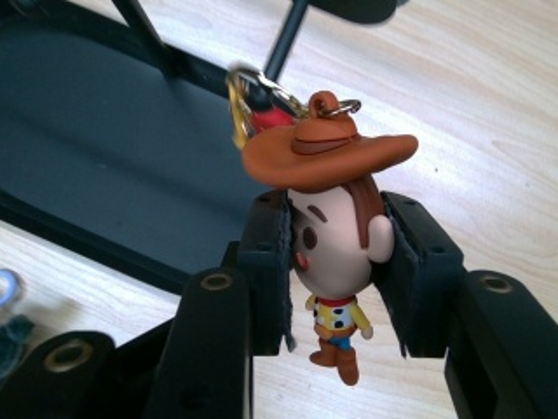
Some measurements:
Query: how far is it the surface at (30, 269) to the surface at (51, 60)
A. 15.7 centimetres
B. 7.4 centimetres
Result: A
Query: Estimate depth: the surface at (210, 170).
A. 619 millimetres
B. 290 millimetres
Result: B
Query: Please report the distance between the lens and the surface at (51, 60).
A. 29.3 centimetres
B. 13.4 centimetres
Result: A
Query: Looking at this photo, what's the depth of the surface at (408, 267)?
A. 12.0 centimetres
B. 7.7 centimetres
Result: B
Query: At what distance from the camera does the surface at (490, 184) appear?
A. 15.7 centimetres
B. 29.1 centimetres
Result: B
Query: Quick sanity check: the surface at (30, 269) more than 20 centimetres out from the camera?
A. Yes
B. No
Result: A
